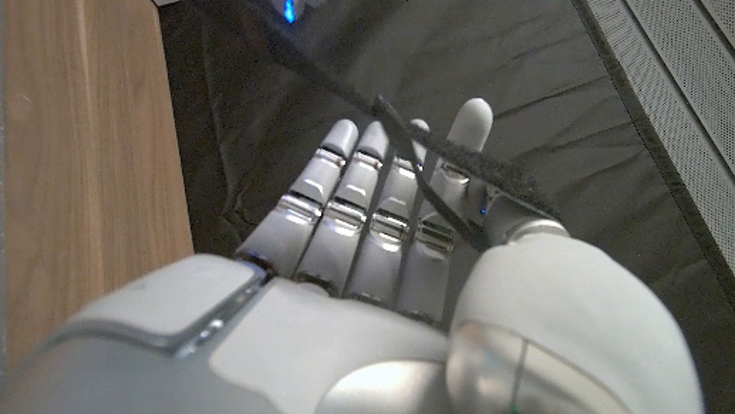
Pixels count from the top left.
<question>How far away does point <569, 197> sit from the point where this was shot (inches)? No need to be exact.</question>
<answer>21 inches</answer>
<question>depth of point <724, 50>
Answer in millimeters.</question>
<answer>925 millimeters</answer>
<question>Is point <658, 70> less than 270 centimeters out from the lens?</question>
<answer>yep</answer>
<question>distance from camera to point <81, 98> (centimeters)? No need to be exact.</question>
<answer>45 centimeters</answer>
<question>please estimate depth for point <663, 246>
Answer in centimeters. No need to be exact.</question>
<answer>50 centimeters</answer>
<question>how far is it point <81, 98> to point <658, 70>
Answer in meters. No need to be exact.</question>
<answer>1.66 meters</answer>
